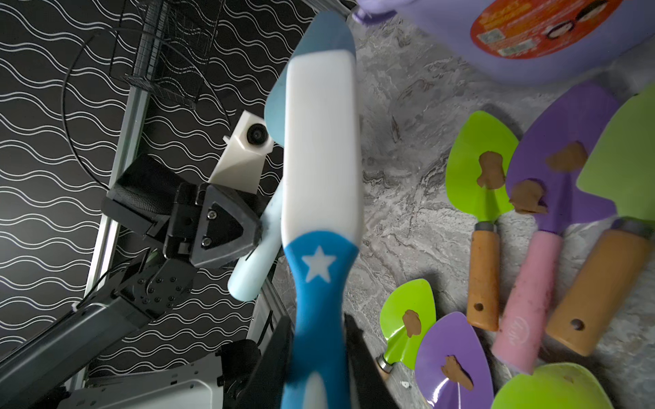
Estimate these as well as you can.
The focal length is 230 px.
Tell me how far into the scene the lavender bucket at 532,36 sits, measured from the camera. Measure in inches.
~6.2 inches
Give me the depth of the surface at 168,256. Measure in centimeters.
~19.3 centimeters
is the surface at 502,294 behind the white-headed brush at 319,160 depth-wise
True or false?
true
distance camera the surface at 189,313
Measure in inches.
~24.4 inches
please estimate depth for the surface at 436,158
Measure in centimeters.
~29.4 centimeters
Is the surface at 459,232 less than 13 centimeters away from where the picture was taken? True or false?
false
